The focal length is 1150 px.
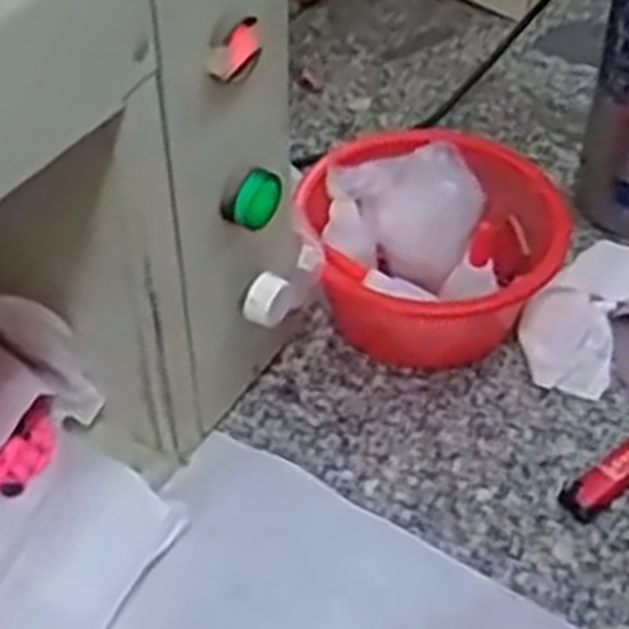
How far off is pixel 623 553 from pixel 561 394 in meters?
0.10

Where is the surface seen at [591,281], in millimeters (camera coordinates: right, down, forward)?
(163, -19, 666)

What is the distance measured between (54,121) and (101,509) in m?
0.23

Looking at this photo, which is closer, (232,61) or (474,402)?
(232,61)

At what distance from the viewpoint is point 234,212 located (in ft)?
1.72

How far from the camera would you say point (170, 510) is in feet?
1.80

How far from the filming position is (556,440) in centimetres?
60.7

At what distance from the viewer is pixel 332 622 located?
0.54 m

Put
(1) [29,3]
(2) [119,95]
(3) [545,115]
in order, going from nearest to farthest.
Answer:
(1) [29,3] → (2) [119,95] → (3) [545,115]

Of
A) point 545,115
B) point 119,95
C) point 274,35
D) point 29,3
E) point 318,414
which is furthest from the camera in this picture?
point 545,115

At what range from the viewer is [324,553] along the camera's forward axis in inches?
22.05

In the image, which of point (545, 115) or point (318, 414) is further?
point (545, 115)

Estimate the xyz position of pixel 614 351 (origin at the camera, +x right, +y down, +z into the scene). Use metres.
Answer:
(0.172, 0.022, 0.651)

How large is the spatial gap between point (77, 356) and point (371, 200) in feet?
0.56

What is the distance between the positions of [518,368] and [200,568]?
0.679ft

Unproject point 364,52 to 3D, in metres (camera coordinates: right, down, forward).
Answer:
(0.037, -0.198, 0.863)

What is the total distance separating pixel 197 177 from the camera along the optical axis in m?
0.50

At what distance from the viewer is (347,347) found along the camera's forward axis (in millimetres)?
654

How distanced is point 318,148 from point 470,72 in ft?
0.50

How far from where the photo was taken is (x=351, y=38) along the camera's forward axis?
0.88 meters

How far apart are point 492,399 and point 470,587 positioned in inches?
4.68

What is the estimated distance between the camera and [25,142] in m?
0.38
